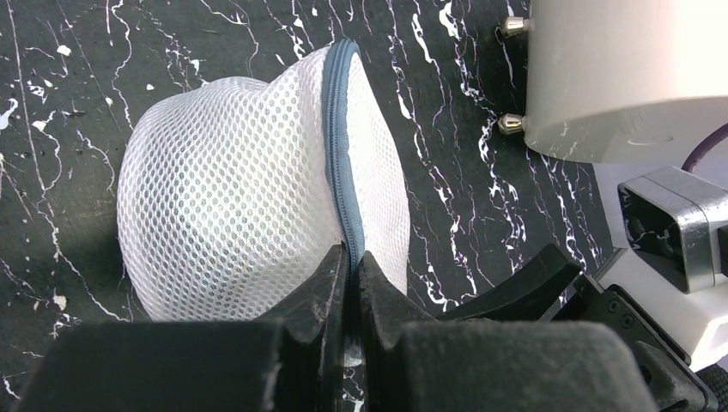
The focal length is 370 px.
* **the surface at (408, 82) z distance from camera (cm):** 37.8
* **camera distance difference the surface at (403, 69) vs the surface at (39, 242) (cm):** 16.1
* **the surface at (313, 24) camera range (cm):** 32.2
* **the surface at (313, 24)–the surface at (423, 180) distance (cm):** 18.1
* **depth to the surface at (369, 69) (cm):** 35.2
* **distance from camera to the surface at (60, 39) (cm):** 22.4
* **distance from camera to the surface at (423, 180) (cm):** 38.5
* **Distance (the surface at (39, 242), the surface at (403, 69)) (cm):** 32.6
